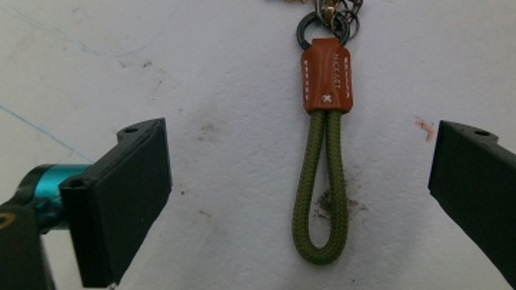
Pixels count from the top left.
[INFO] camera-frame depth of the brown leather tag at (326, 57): 0.149 metres
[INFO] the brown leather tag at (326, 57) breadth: 0.023 metres
